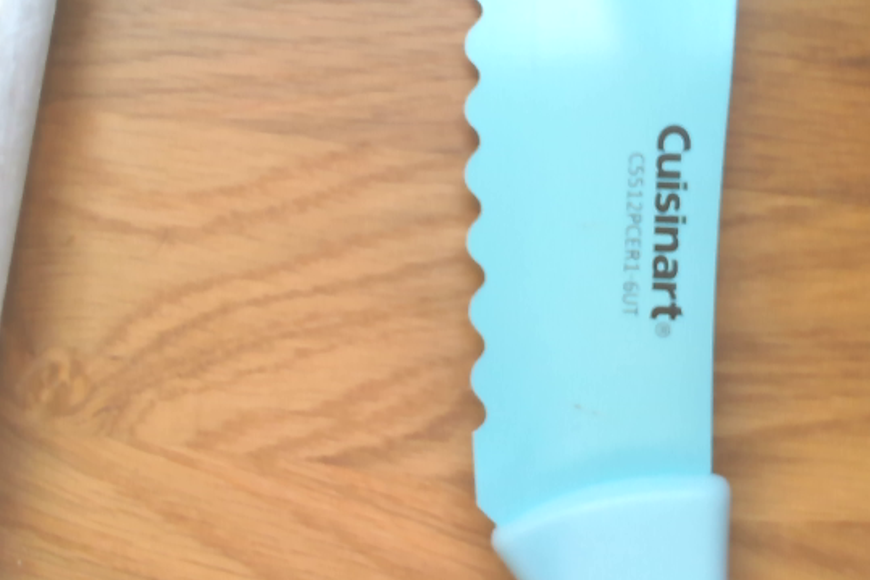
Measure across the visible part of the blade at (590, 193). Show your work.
True span ≈ 3.5 cm
Edges: (474, 192), (719, 196)
Span in the image = √((719 − 474)² + (196 − 192)²) = 245 px
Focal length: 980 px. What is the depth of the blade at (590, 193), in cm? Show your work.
Distance = focal length × true span / span in the image = 980 × 3.5 / 245 = 14.0 cm
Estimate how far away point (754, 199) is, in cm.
15.0
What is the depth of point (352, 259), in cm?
14.9
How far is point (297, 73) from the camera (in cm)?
15.1
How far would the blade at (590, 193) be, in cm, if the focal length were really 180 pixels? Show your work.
Distance = focal length × true span / span in the image = 180 × 3.5 / 245 = 2.6 cm
